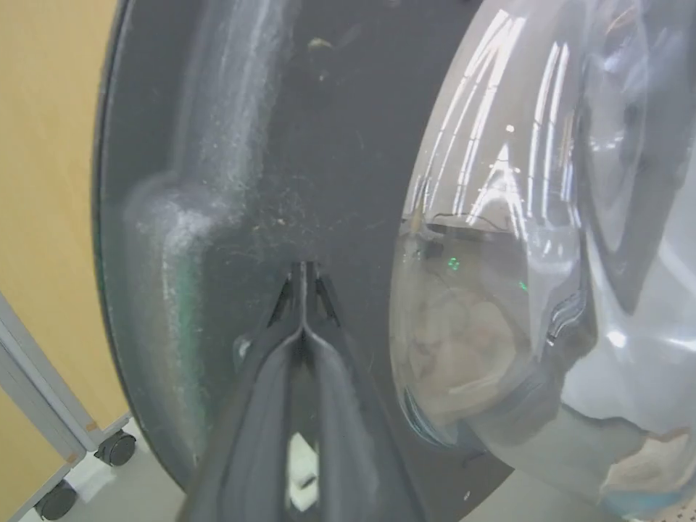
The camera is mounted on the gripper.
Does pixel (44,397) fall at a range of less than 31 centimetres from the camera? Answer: no
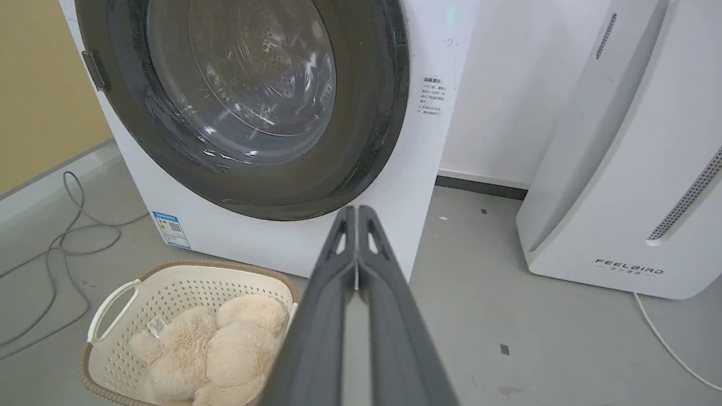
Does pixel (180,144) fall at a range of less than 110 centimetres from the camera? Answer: yes
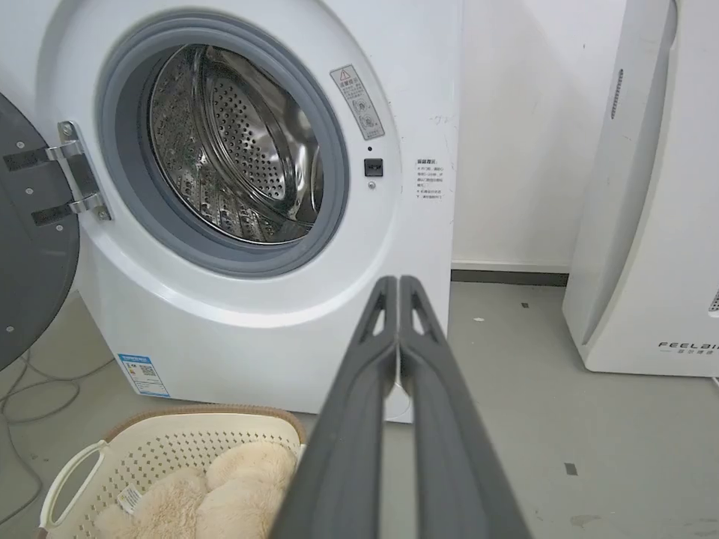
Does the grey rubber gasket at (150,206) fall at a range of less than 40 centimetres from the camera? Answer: no
